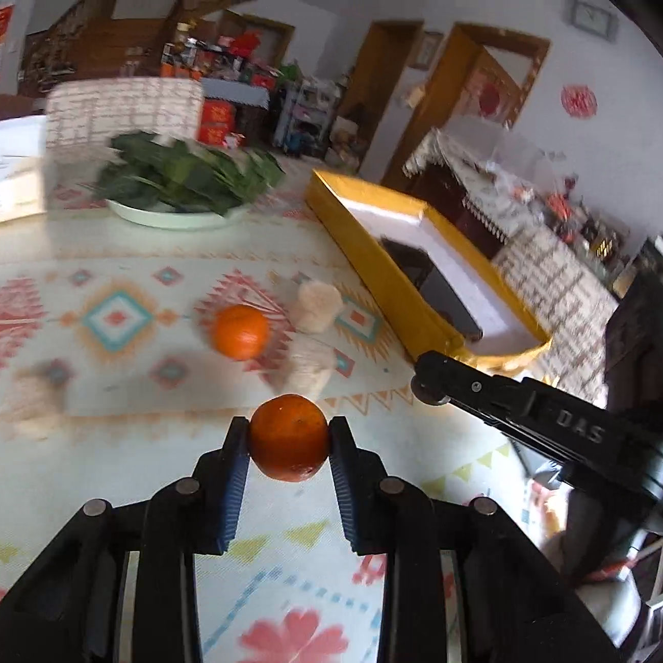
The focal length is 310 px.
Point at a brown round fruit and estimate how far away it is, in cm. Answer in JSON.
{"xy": [289, 440], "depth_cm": 10.8}
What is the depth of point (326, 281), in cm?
27.9
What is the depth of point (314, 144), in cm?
316.4
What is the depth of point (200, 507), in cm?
7.3
